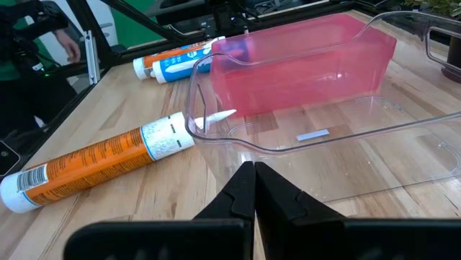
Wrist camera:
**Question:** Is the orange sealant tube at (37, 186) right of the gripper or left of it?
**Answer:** left

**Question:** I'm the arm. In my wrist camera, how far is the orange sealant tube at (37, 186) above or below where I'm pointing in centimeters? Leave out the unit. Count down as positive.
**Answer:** 9.1

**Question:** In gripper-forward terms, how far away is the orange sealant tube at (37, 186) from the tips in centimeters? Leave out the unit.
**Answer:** 12.1

